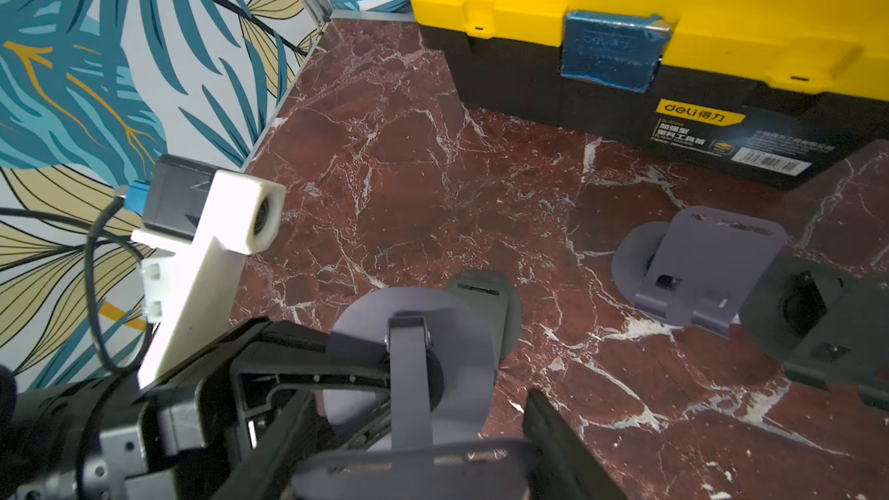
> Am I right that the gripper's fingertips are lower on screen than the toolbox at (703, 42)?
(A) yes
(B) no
A
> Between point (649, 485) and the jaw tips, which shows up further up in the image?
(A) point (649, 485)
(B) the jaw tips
B
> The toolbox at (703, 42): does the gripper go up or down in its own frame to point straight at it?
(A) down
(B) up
B
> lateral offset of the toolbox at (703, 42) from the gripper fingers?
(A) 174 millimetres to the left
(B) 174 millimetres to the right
B
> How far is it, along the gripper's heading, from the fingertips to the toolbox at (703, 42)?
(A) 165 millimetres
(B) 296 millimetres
A
